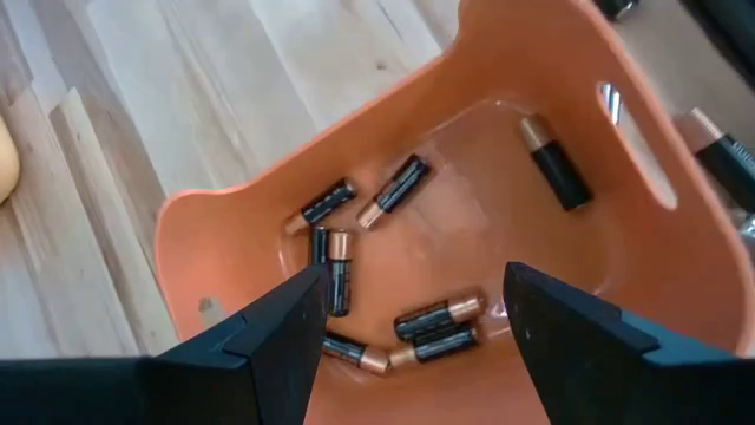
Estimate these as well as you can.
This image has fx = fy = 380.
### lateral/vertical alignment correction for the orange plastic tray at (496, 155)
Shift it 0.047m to the right and 0.014m up.

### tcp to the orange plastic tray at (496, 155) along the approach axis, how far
0.099m forward.

